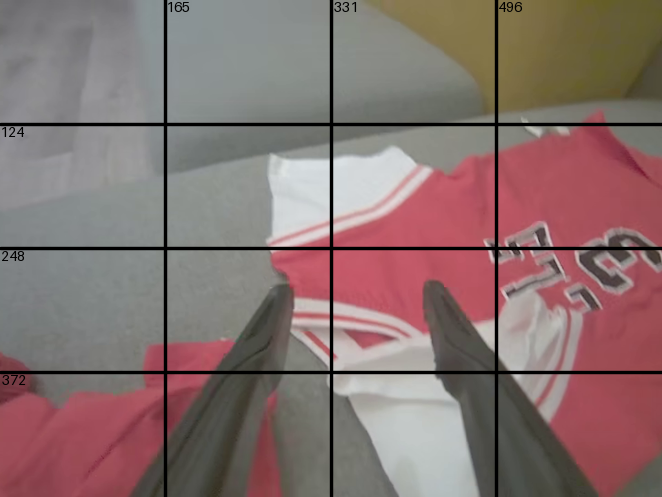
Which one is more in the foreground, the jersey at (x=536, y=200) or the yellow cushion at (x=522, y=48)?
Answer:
Of the jersey at (x=536, y=200) and the yellow cushion at (x=522, y=48), nearest the camera position is the jersey.
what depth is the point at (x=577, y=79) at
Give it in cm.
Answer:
The camera is separated from the point at (x=577, y=79) by 55.9 centimetres.
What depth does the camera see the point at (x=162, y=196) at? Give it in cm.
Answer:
The distance between the lens and the point at (x=162, y=196) is 30.2 centimetres.
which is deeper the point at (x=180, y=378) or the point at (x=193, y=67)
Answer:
Depth comparison of the point at (x=180, y=378) and the point at (x=193, y=67): the farther is the point at (x=193, y=67).
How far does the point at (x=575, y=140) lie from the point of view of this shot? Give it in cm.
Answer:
The estimated depth of the point at (x=575, y=140) from the camera is 35.0 centimetres.
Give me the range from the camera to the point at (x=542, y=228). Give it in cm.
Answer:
From where the picture was taken, the point at (x=542, y=228) is about 25.6 centimetres away.
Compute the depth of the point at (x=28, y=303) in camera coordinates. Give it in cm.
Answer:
Relative to the camera, the point at (x=28, y=303) sits at a depth of 22.8 centimetres.
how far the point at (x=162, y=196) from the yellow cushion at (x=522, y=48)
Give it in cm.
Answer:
The yellow cushion at (x=522, y=48) lies at a distance from the point at (x=162, y=196) of about 60.9 centimetres.
